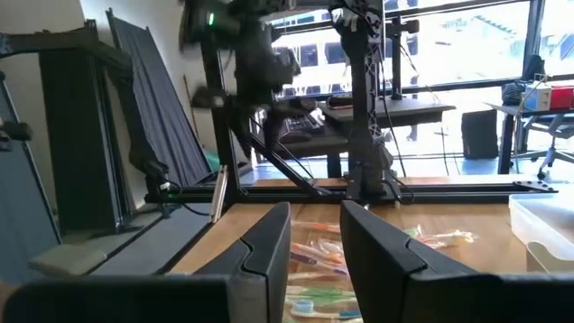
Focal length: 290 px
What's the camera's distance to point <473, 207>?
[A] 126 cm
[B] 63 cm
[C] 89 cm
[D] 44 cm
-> [B]
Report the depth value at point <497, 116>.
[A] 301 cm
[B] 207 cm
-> [A]
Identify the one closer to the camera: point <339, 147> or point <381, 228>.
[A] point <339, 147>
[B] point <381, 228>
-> [B]
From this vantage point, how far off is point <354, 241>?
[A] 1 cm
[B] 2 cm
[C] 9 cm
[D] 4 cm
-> [C]
